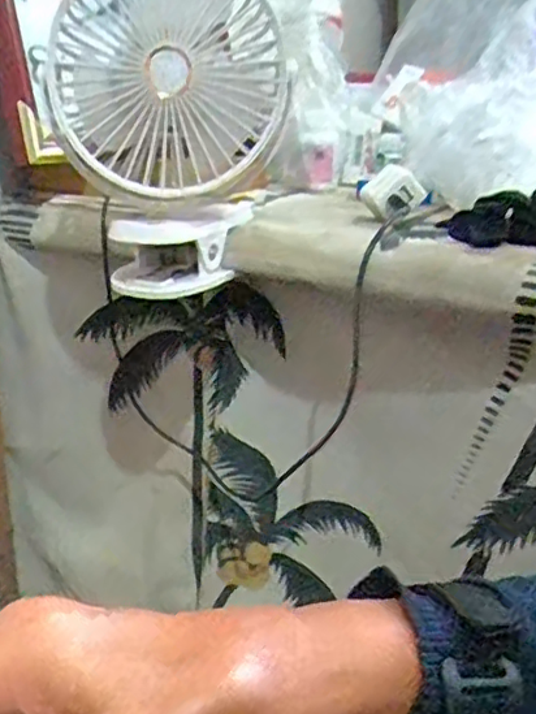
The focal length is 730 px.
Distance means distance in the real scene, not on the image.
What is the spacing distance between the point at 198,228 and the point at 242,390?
0.15m

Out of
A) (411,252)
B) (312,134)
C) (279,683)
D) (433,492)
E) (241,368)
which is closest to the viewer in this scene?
(279,683)

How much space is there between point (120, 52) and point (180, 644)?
394 mm

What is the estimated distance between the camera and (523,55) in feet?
2.08

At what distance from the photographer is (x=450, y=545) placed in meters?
0.50

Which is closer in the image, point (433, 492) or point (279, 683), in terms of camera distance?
point (279, 683)

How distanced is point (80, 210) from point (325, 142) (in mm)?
288

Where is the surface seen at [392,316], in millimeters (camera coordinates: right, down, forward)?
(78, -25, 469)

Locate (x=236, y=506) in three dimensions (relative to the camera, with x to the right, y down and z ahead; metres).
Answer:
(-0.026, 0.122, 0.585)

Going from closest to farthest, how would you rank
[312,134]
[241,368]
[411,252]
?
1. [411,252]
2. [241,368]
3. [312,134]

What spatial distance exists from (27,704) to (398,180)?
1.382 ft

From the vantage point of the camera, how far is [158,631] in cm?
23.2

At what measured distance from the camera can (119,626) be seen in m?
0.23

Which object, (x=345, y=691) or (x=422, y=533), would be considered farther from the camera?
(x=422, y=533)

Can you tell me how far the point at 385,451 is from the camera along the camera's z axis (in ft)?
1.70

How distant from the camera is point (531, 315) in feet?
1.37

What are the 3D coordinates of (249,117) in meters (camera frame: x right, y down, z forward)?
(-0.013, -0.154, 0.479)

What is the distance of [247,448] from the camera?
583 mm

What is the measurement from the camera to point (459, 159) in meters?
0.54

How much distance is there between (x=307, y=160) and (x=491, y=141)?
9.84 inches

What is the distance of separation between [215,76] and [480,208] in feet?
0.62

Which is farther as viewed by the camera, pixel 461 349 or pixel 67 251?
pixel 67 251

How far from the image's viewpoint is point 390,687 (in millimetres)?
248
